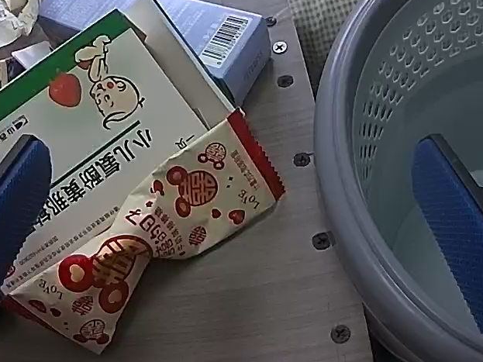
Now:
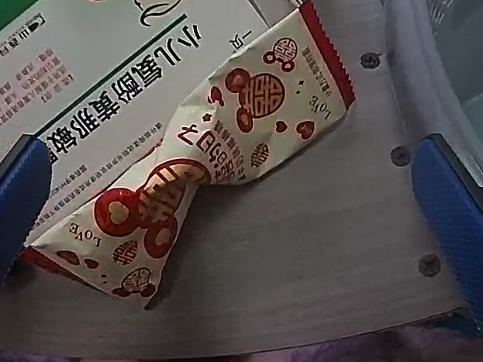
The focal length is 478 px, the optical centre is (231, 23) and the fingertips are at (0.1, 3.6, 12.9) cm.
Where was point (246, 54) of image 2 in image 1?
[183, 155]
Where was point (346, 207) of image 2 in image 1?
[271, 282]
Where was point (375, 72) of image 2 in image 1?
[305, 169]
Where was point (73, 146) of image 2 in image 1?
[47, 220]
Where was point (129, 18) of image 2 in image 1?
[93, 122]
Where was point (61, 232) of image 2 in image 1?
[33, 285]
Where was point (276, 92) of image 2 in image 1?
[210, 186]
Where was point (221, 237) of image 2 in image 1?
[165, 301]
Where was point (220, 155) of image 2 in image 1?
[160, 234]
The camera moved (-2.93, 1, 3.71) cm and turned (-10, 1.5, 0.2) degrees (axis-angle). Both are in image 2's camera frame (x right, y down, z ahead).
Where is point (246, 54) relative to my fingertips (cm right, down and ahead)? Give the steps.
In image 1: (183, 155)
Lens distortion: small
Without the rotation = (183, 155) rotated by (10, -1.5, -0.2) degrees = (172, 69)
Disparity in x = 172 - 246 = -74 px
Pixels from centre = 172 - 231 = -59 px
Depth = (focal length * move right - pixels from centre * move ahead) / disparity = (478 * (-2.93) - (-59) * 3.71) / (-74) = (-1400.54 - (-218.89)) / (-74) = -1181.65 / (-74) = 16.0 cm
Right of the camera = (x - centre x) * depth / focal length = (246 - 231) * 16.0 / 478 = 0.5 cm
Down from the camera = (y - centre y) * depth / focal length = (54 - 23) * 16.0 / 478 = 1.0 cm
Offset = (right, down, depth) - fingertips = (0.5, 1.0, 16.0) - (0.1, 3.6, 12.9) = (0.4, -2.6, 3.1) cm
Between the fingers? no
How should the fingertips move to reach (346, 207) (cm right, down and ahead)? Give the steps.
In image 1: (271, 282)
Lens distortion: large, but it has little effect on this depth
Without the rotation = (271, 282) rotated by (10, -1.5, -0.2) degrees = (257, 182)
Disparity in x = 257 - 346 = -89 px
Pixels from centre = 257 - 231 = 26 px
Depth = (focal length * move right - pixels from centre * move ahead) / disparity = (478 * (-2.93) - 26 * 3.71) / (-89) = (-1400.54 - 96.46) / (-89) = -1497 / (-89) = 16.8 cm
Right of the camera: about 4.4 cm
Down from the camera: about 7.0 cm
Offset = (right, down, depth) - fingertips = (4.4, 7.0, 16.8) - (0.1, 3.6, 12.9) = (4.3, 3.4, 3.9) cm
Between the fingers? no
